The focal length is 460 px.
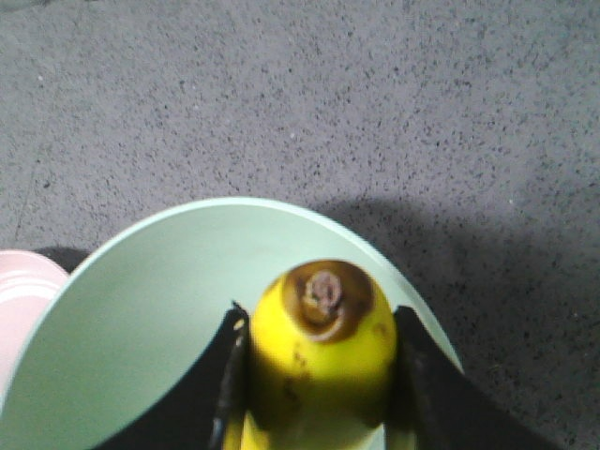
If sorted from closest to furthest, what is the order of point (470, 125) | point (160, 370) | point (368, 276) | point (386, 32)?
1. point (368, 276)
2. point (160, 370)
3. point (470, 125)
4. point (386, 32)

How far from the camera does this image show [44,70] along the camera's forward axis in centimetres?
42.9

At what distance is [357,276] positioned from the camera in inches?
3.63

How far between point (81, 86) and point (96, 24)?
0.068 m

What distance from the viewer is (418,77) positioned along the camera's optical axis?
0.295m

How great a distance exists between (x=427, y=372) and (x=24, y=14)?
0.552m

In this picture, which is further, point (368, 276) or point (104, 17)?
point (104, 17)

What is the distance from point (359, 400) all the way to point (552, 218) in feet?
0.676

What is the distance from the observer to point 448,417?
0.069 m

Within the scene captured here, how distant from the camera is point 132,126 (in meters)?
0.365

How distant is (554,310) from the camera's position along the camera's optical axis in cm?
22.6

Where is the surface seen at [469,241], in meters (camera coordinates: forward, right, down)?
(0.250, 0.090, 0.014)

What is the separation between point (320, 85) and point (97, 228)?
19.3cm

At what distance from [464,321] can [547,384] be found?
4.5cm

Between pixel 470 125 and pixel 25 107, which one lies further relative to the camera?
pixel 25 107

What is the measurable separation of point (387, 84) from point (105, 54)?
259 mm

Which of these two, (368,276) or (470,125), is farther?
(470,125)

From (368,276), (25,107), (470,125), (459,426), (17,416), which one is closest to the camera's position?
(459,426)

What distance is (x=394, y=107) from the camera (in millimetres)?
294

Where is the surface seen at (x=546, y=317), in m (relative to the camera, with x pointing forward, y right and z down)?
(0.226, 0.118, 0.050)

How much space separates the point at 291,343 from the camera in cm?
8.6

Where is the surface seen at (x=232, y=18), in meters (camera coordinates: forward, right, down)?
(0.371, -0.058, -0.158)

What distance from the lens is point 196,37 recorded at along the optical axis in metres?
0.377
